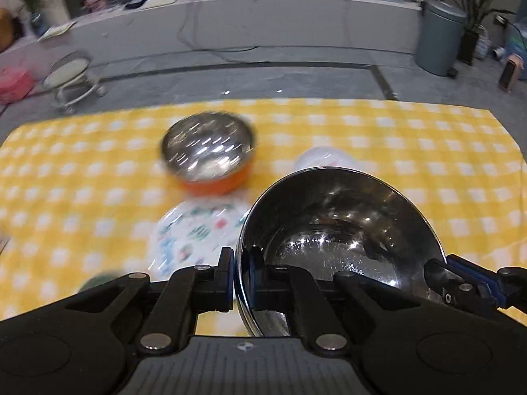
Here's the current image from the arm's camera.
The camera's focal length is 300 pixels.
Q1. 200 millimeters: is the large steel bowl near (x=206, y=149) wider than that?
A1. No

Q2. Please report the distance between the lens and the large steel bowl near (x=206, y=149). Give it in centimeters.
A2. It's roughly 42 centimeters from the lens.

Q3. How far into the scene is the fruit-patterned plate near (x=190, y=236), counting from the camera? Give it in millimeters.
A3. The camera is 371 millimeters from the fruit-patterned plate near (x=190, y=236).

